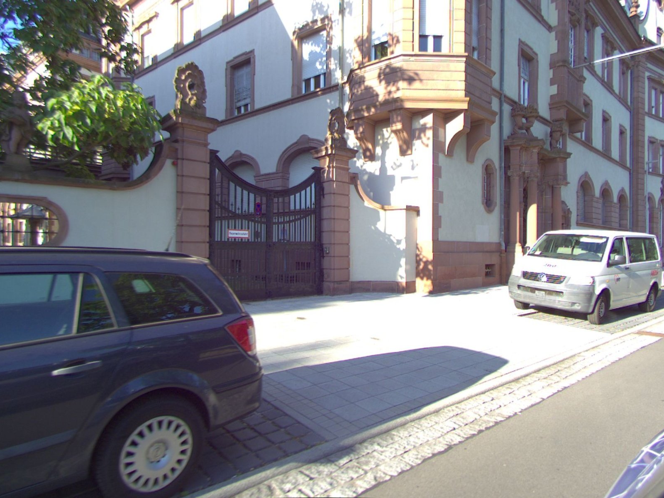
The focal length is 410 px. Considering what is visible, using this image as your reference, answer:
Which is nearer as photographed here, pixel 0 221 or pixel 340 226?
pixel 0 221

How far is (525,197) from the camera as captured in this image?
17.3 meters

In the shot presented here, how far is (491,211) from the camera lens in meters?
14.5

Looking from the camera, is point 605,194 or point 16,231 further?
point 605,194

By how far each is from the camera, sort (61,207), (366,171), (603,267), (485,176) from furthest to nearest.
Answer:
(485,176) → (366,171) → (603,267) → (61,207)

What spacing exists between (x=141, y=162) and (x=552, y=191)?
16216 mm

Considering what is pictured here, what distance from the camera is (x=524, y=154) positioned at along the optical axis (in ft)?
51.0

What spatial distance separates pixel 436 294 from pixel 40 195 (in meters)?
9.74

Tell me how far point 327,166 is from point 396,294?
4.08 meters

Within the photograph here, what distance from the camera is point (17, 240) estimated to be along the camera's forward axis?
6.89 meters

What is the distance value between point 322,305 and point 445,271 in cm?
439

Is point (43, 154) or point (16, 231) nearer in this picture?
point (16, 231)

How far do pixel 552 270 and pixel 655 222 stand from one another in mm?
28961

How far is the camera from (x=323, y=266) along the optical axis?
1171 centimetres

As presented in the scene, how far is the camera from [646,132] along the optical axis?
29.2m

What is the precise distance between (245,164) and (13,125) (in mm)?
11111

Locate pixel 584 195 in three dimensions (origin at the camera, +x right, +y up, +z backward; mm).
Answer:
(13836, 2825, -22856)

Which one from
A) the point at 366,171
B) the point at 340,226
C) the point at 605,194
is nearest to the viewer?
the point at 340,226

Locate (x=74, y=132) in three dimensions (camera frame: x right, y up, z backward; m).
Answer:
(-3.87, 1.68, -6.10)

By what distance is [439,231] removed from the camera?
12274mm

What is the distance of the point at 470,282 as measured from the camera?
13.5 meters

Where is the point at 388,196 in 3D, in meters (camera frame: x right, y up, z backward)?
(1.78, 1.60, -12.99)

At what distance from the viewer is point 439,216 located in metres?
12.3
